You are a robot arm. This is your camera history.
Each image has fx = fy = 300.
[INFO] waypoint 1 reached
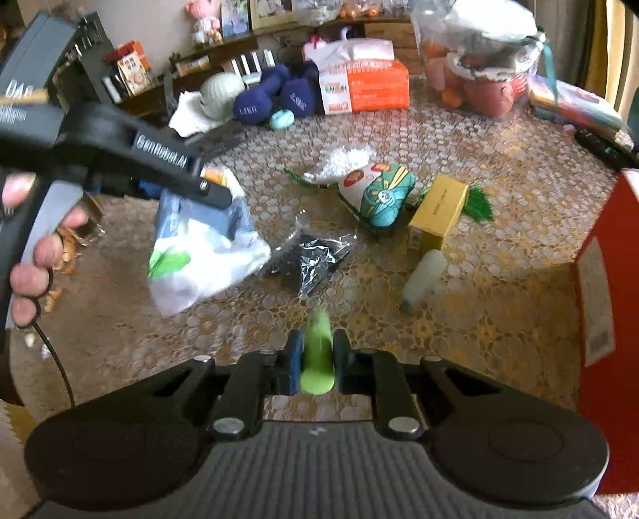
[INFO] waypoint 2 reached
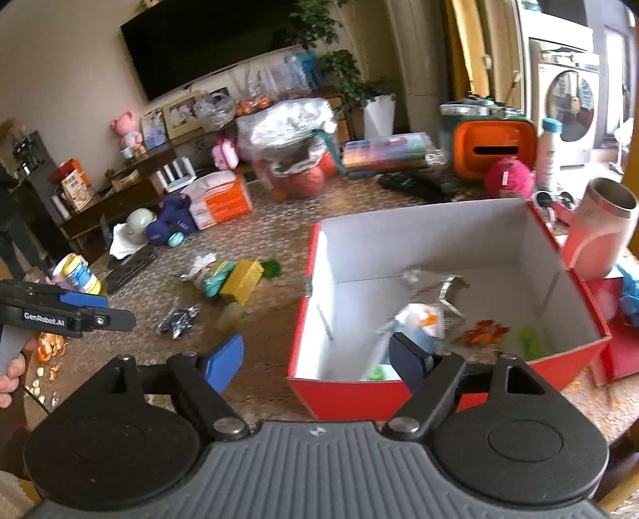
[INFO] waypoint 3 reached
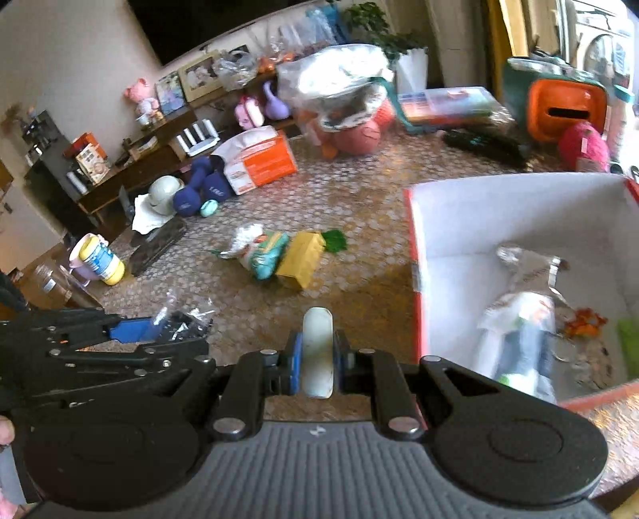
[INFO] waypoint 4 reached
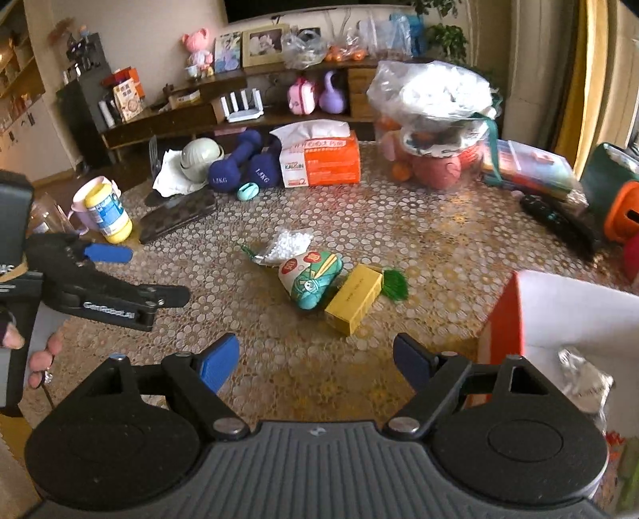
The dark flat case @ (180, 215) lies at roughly 0.46 m from the camera.
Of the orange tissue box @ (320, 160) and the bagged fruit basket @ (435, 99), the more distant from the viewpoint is the orange tissue box.
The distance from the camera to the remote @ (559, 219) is 0.37 m.
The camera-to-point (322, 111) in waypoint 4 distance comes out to 1.59 m.
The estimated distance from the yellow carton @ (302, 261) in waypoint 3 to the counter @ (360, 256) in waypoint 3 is 0.08 m.
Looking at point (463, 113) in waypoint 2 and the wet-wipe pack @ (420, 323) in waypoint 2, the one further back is point (463, 113) in waypoint 2.
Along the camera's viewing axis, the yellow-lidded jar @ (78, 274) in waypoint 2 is 0.53 m out.
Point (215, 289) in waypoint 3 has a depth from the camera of 0.44 m.
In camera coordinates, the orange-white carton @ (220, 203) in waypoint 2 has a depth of 0.63 m.
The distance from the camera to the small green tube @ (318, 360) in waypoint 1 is 0.12 m.
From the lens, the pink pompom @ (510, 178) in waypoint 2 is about 0.42 m away.
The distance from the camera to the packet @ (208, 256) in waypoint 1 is 0.17 m.
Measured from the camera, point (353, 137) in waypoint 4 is 0.48 m away.
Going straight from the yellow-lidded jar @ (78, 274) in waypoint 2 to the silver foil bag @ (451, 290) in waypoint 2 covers 0.74 m.
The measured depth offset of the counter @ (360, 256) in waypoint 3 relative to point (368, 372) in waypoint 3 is 0.29 m.
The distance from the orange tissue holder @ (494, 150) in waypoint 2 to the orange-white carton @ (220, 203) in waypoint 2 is 0.58 m.
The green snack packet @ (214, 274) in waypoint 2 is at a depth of 0.47 m.
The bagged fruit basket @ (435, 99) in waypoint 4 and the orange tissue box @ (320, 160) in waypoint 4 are 0.21 m apart.
